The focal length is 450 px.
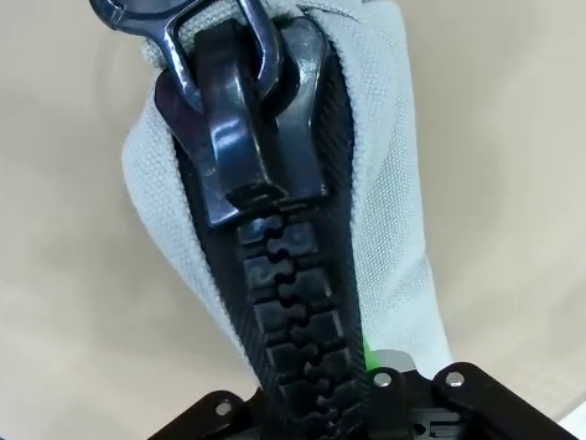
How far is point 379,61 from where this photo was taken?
94 millimetres

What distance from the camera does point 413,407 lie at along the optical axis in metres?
0.100

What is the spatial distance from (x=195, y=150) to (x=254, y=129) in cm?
1.3

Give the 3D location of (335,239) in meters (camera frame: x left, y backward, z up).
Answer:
(-0.008, -0.081, -0.004)

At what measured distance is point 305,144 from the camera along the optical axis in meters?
0.080

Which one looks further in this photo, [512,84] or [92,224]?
[92,224]

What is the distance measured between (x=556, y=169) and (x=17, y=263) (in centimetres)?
25.3

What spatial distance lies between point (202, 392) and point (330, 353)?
183 mm

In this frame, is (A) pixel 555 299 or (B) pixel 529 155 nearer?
(B) pixel 529 155

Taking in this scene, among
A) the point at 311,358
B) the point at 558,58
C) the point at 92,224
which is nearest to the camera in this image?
the point at 311,358

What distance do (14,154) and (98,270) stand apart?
0.066 meters

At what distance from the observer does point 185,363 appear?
0.227m

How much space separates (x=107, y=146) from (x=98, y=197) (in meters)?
0.024

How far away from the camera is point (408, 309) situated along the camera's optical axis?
0.152m

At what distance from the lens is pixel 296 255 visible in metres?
0.079

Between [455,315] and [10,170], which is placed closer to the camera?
[10,170]

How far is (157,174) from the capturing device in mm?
91

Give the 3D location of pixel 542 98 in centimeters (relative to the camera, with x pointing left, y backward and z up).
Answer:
(-9.4, -14.8, 4.5)

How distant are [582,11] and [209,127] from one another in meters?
0.145

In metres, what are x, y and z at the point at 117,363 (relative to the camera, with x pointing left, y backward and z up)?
(0.099, -0.231, -0.081)

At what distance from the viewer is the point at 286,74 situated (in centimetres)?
8.3

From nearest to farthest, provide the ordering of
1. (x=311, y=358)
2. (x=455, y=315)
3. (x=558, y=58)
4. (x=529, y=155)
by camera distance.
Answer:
(x=311, y=358) < (x=558, y=58) < (x=529, y=155) < (x=455, y=315)

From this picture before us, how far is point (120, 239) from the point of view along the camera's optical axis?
0.186 m
